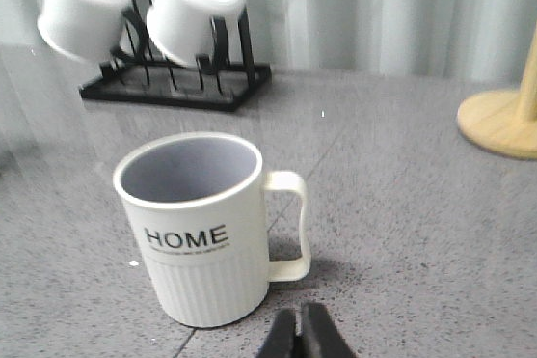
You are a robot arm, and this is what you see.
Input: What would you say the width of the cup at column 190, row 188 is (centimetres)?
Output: 10.0
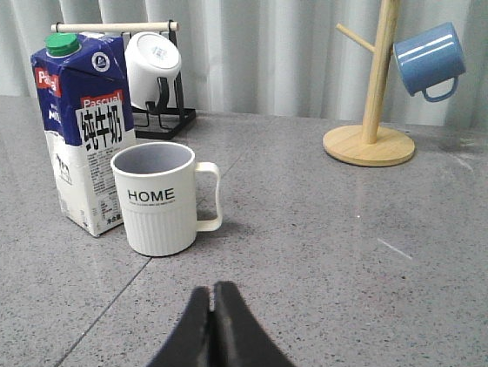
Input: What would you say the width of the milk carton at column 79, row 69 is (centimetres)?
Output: 9.2
